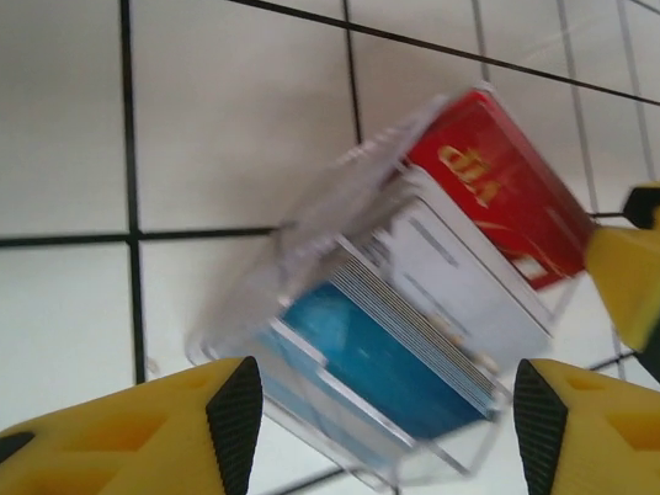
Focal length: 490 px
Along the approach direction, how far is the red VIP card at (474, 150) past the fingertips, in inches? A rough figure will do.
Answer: Roughly 4 inches ahead of the tips.
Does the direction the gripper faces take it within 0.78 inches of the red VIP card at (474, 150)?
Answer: no
